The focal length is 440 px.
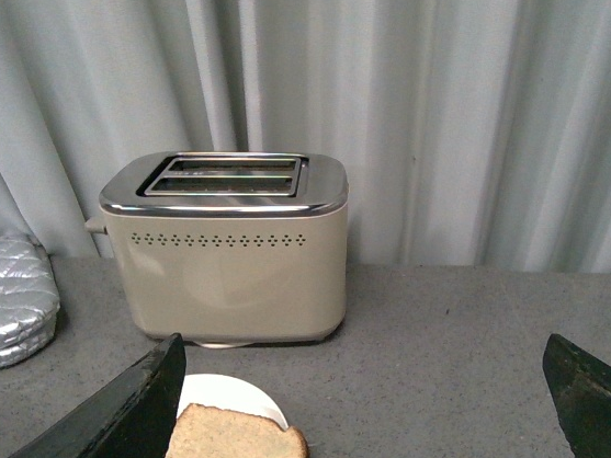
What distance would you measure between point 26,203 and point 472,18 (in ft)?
2.097

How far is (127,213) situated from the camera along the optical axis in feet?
1.370

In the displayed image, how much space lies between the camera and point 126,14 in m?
0.514

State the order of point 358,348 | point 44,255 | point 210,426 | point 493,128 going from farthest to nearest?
point 44,255, point 493,128, point 358,348, point 210,426

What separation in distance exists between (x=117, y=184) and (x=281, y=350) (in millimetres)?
251

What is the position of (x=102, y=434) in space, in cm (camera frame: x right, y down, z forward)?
(-3.2, 3.2, 6.7)

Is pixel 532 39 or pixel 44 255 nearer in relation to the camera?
pixel 532 39

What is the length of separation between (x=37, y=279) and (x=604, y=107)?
75.1 cm

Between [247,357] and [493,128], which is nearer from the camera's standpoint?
[247,357]

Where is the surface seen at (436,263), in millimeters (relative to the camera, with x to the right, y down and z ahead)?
(203, 54, 670)

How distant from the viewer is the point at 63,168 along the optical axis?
0.638 meters

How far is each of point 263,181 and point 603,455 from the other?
410mm

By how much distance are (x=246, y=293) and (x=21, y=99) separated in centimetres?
40.3

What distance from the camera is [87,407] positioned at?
0.073 metres

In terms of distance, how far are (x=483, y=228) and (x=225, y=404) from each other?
431mm

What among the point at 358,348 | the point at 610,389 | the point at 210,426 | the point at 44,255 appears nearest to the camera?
the point at 610,389

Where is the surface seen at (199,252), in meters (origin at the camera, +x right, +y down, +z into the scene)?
(-0.104, 0.024, 0.433)

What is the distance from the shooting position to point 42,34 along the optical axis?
1.885ft

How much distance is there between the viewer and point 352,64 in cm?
54.3

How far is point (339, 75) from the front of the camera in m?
0.565

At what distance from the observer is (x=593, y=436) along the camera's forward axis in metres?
0.079

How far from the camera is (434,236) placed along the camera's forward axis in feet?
2.150
